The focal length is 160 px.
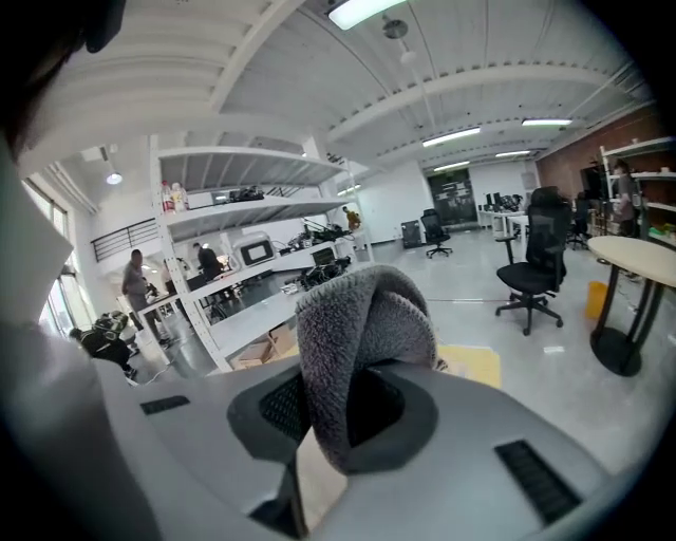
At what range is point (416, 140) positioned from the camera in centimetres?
292.4

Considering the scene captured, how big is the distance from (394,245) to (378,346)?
217.28 inches

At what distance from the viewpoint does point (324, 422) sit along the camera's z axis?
0.068 meters

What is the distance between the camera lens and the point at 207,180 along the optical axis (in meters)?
1.006

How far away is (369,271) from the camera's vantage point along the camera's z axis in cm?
7.5

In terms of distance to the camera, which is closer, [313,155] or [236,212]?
[236,212]

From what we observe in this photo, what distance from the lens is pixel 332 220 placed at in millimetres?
2262

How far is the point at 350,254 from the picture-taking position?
2454 mm

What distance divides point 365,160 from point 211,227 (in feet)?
12.884

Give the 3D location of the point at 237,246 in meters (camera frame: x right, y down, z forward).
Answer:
(-0.731, -0.198, 1.049)

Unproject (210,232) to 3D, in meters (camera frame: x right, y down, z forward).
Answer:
(-1.106, -0.357, 1.160)

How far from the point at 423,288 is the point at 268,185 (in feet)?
8.250

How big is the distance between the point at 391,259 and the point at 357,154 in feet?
8.882

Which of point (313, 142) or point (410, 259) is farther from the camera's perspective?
point (410, 259)

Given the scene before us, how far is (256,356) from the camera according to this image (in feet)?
3.932

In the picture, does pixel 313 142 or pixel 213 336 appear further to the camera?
pixel 313 142

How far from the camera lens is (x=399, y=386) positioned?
61mm

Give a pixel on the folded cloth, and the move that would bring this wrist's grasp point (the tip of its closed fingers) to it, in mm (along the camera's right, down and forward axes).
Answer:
[359, 334], offset (17, -26, -38)
